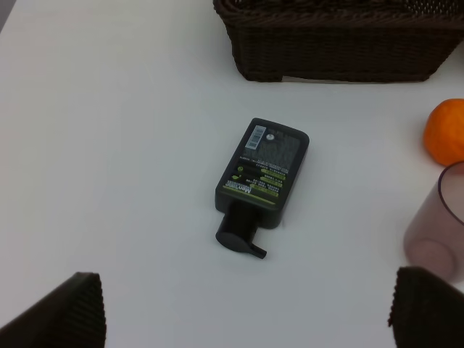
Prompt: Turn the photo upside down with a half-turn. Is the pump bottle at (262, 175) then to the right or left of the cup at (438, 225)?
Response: right

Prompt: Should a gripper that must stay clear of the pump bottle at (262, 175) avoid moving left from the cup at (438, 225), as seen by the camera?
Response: yes

